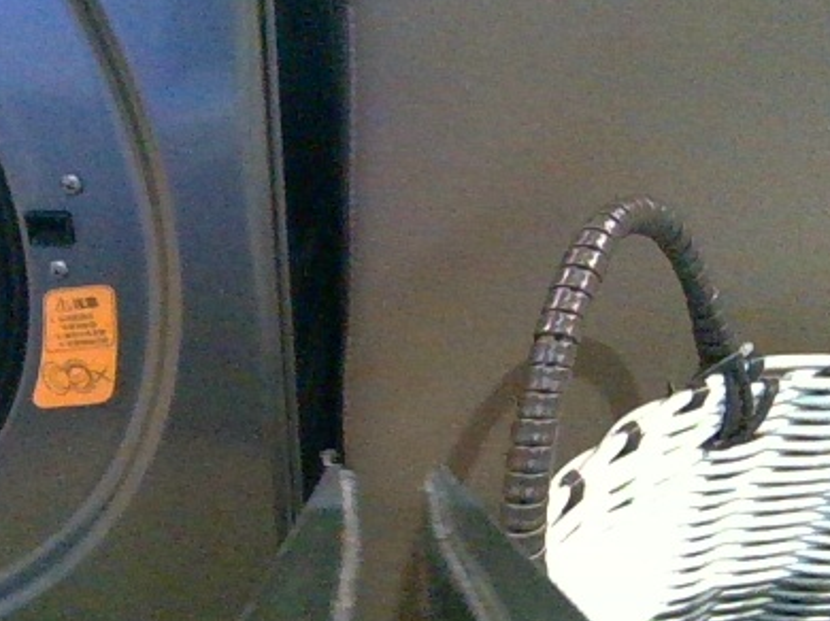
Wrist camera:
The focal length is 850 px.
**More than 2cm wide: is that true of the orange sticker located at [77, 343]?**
yes

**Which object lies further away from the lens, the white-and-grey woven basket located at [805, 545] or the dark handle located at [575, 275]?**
the white-and-grey woven basket

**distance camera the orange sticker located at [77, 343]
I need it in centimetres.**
35.4cm

